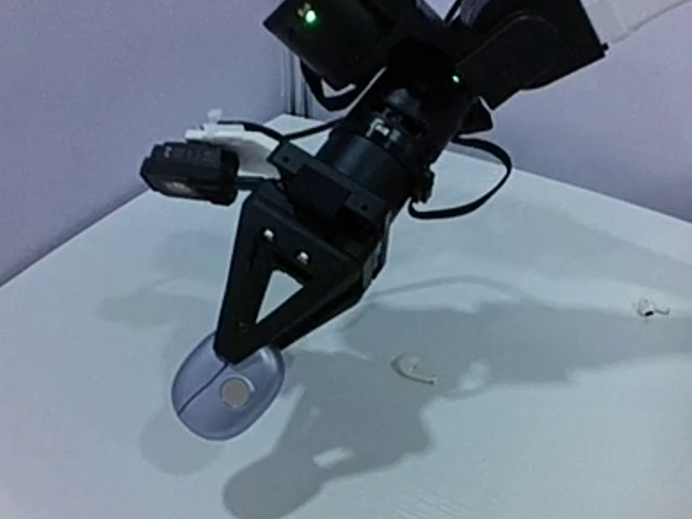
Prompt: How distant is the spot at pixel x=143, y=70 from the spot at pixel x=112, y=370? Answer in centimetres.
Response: 35.7 centimetres.

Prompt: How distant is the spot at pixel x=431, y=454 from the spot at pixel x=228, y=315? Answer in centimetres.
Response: 17.5 centimetres.

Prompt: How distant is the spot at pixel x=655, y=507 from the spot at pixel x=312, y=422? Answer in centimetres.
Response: 23.9 centimetres.

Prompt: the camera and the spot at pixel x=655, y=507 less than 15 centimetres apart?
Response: No.

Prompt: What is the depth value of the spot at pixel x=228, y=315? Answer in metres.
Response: 0.291 metres.

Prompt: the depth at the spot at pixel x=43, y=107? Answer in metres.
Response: 0.536 metres.

